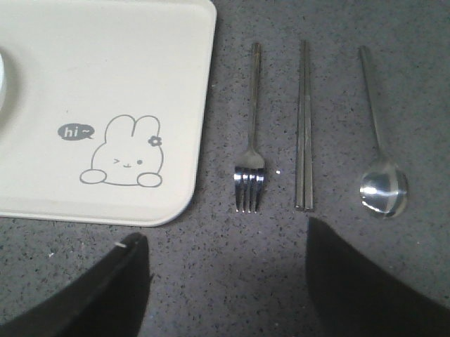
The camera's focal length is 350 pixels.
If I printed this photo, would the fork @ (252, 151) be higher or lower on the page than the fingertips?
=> higher
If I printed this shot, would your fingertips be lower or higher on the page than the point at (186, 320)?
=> higher
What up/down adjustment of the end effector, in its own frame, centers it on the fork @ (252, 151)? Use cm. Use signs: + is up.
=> -2.5
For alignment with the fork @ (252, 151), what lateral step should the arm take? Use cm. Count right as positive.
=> +2.1
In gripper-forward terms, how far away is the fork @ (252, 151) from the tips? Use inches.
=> 7.1
